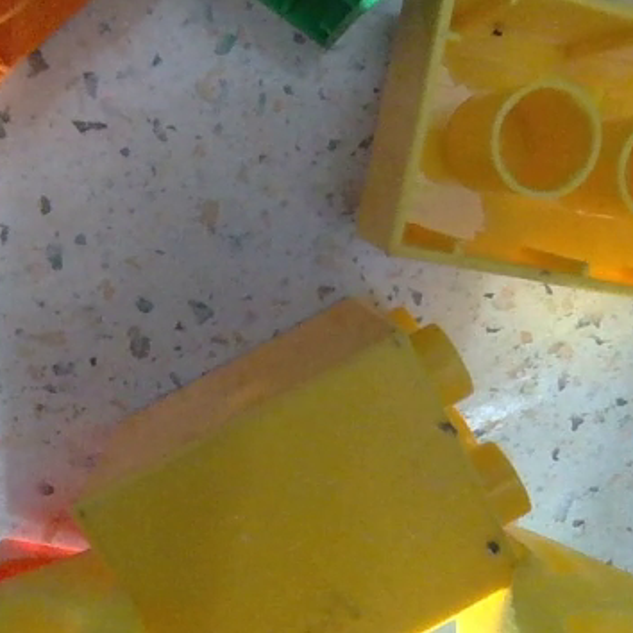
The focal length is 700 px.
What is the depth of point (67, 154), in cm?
9.1
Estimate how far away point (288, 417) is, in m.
0.07
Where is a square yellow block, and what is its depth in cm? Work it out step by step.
Position in the image: (306, 515)
Edges: (134, 603), (462, 425)
Size in the image = √((462 - 134)² + (603 - 425)²) = 373 px
True size ≈ 3.9 cm
Distance from the camera = focal length · true size / size in the image = 700 · 3.9 / 373 = 7.3 cm
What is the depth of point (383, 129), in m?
0.09
